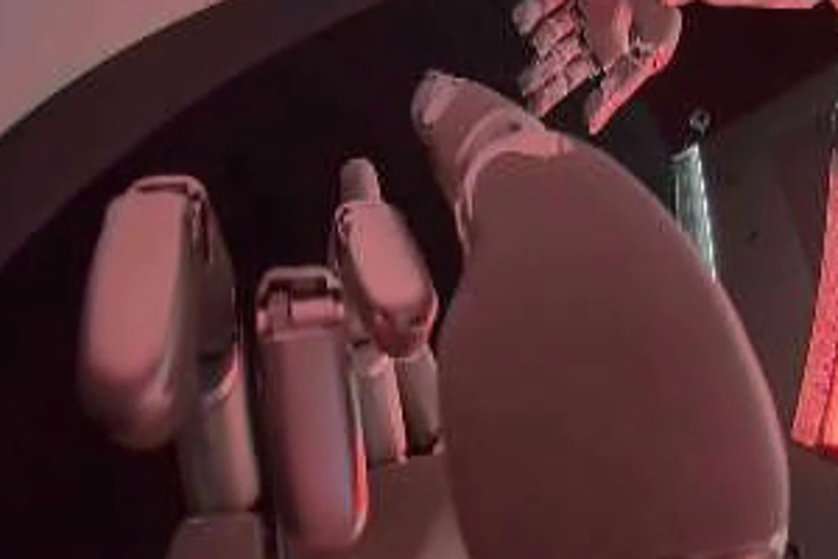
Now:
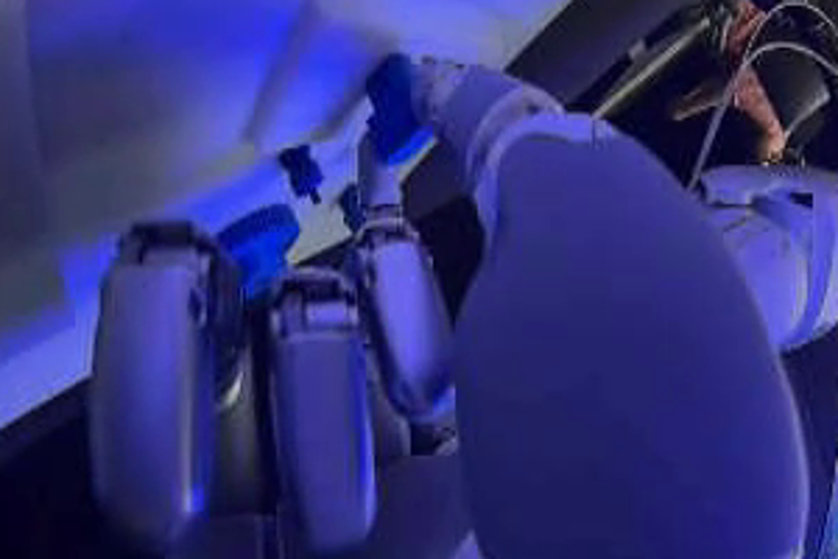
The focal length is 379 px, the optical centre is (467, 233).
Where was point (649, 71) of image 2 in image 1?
out of view
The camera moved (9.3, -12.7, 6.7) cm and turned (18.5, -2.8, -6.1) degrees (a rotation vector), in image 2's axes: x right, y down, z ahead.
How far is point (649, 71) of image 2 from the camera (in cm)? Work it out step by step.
Same point in image 1: out of view, so can't triangulate
Depth: about 135.5 cm
